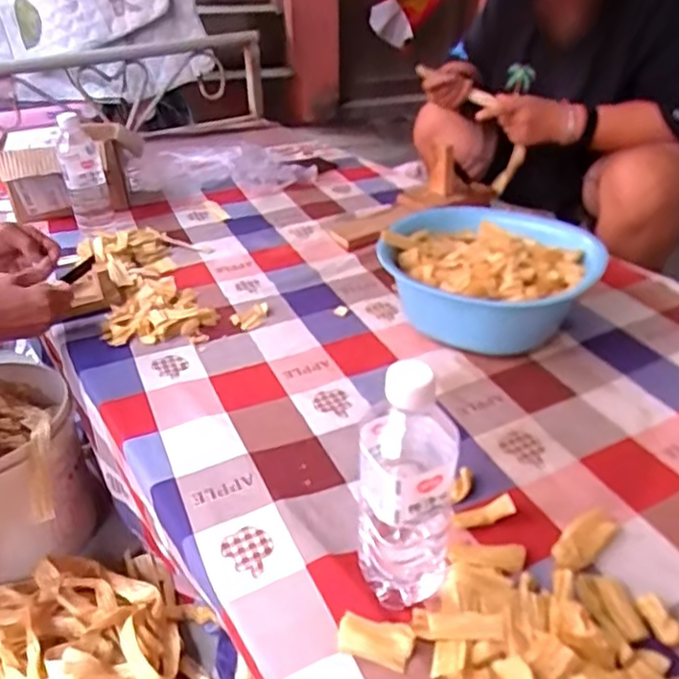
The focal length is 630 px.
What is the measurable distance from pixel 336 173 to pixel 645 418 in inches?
31.38

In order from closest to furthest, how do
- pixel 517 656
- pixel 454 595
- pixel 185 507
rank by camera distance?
pixel 517 656, pixel 454 595, pixel 185 507

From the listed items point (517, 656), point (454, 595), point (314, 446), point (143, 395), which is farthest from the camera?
point (143, 395)

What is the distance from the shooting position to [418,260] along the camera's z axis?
0.797 metres

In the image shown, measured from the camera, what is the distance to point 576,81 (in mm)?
1150

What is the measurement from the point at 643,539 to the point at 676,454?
129mm

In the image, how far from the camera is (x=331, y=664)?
1.519 ft

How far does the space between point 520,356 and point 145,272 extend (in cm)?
58.0

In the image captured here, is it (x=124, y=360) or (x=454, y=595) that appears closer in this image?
(x=454, y=595)

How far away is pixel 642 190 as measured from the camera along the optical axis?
1046 mm

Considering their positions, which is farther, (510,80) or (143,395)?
(510,80)

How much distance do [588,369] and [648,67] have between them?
62.2 cm

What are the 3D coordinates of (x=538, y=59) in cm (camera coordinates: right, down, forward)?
(37.0, -52.0, 118.1)

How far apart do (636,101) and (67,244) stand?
3.335ft

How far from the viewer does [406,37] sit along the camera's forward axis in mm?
2510

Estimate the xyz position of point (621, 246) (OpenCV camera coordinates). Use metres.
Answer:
(0.490, -0.160, 1.100)

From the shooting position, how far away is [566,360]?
0.765m

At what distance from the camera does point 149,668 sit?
0.788 metres

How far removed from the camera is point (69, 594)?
87.6cm

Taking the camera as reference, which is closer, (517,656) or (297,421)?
(517,656)

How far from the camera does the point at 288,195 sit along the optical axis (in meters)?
1.200

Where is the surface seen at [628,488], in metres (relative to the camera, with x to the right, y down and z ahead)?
(0.273, 0.141, 0.598)

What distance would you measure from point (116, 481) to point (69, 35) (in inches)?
62.94
